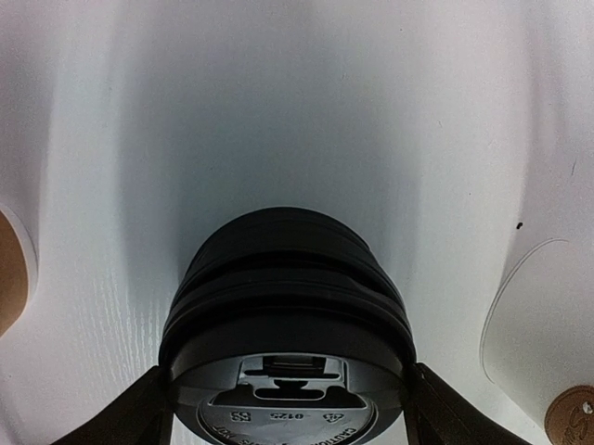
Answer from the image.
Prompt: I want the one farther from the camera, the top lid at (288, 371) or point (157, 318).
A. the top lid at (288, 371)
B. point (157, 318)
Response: B

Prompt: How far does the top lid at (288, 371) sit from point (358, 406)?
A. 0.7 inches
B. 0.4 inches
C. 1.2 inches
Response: C

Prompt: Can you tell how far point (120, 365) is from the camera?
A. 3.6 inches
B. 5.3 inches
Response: B

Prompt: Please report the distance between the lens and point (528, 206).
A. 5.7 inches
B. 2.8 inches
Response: A

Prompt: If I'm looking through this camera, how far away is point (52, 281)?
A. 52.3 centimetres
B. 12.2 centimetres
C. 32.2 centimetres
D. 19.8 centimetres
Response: B

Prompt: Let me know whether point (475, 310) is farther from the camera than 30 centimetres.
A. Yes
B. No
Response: B

